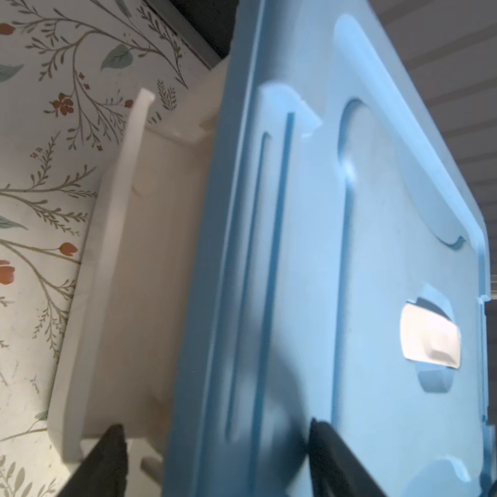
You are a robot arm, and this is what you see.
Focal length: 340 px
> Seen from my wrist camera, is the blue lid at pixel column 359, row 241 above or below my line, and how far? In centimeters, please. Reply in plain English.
Relative to where the jaws point in the wrist view, the blue lid at pixel column 359, row 241 is 3.1 centimeters up.
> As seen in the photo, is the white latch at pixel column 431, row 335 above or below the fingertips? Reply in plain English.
In the photo, the white latch at pixel column 431, row 335 is above the fingertips.
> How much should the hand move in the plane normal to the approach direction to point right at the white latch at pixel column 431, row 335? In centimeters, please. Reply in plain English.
Aligning the claw with the white latch at pixel column 431, row 335 in the gripper's frame takes 12.4 centimeters to the right and 3.9 centimeters down.
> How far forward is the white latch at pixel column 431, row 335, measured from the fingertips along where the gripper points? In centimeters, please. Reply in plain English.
For the fingertips to be even with the white latch at pixel column 431, row 335, the arm must advance 8.8 centimeters.
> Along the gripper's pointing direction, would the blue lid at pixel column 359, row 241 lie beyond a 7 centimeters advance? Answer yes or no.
no
